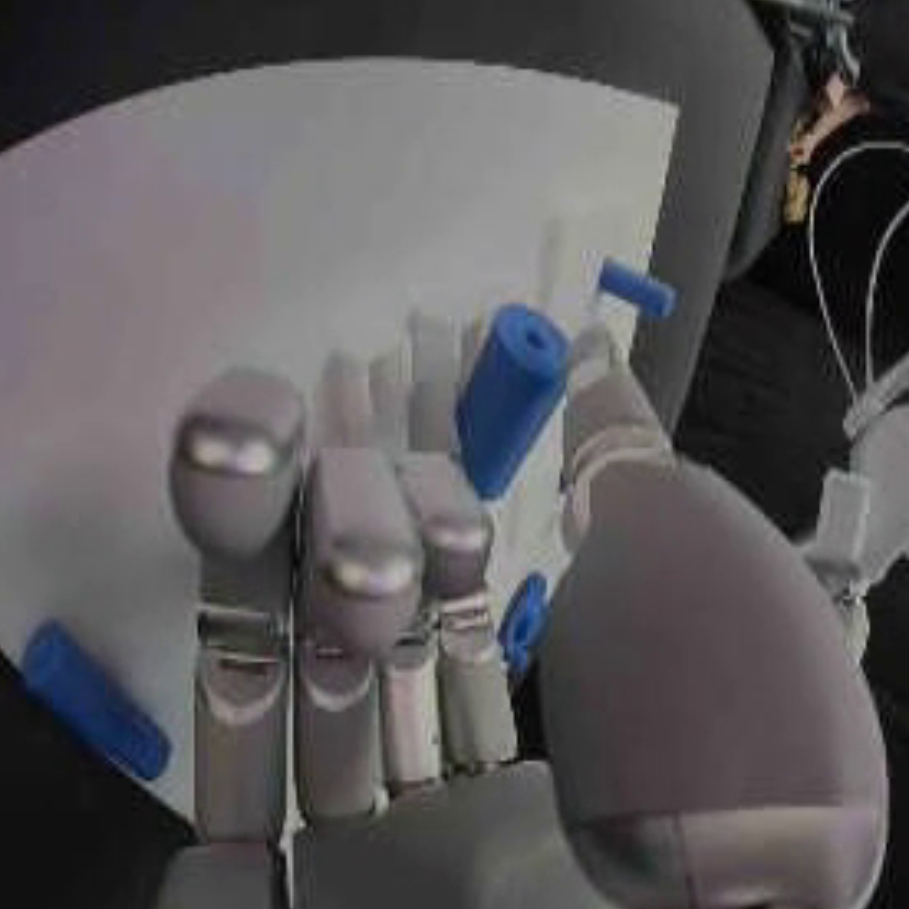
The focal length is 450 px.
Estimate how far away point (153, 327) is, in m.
0.079
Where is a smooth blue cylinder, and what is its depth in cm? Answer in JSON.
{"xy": [518, 373], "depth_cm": 14.5}
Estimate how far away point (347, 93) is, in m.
0.093
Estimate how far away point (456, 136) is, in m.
0.127
